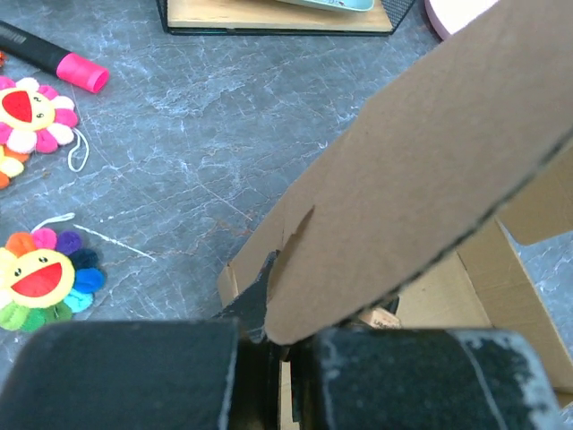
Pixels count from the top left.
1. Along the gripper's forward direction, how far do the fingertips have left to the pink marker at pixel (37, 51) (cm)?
21.8 centimetres ahead.
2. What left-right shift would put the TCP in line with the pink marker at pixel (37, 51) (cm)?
21.6 centimetres to the left to line up with the pink marker at pixel (37, 51).
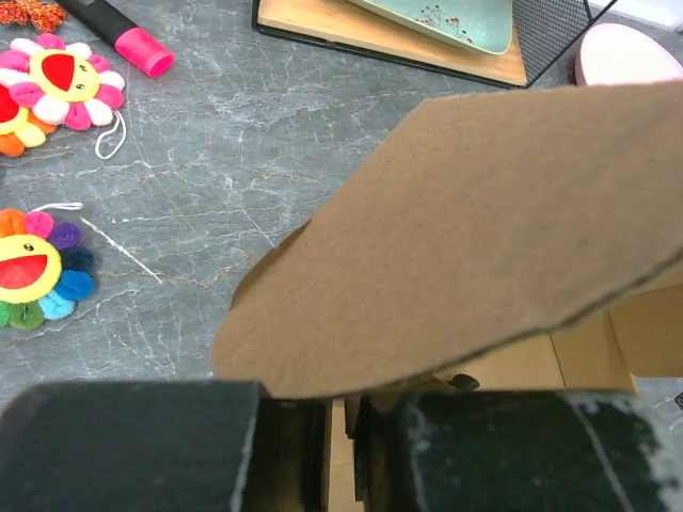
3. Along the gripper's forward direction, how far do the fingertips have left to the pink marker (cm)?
24.8 centimetres ahead.
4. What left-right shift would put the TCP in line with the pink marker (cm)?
17.4 centimetres to the left to line up with the pink marker.
